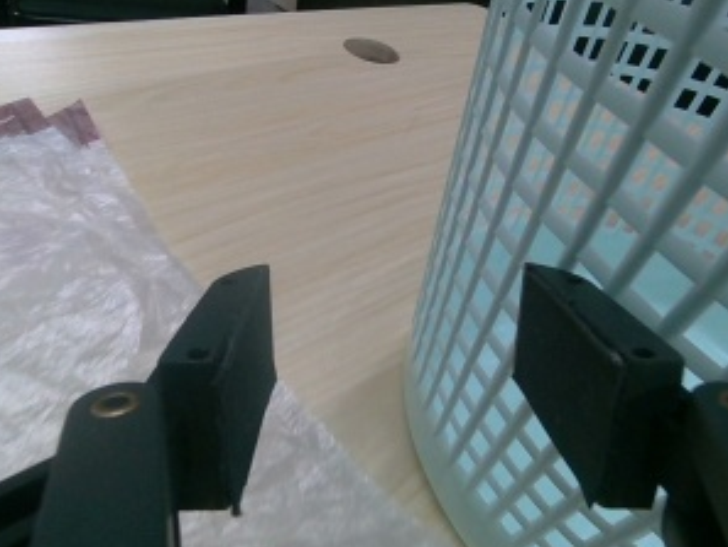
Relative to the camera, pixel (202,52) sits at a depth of 382 mm.
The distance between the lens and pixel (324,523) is 167 mm.
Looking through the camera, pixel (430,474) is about 177 mm away.
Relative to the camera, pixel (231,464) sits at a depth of 77 mm.
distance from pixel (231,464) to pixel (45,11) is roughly 1094 mm
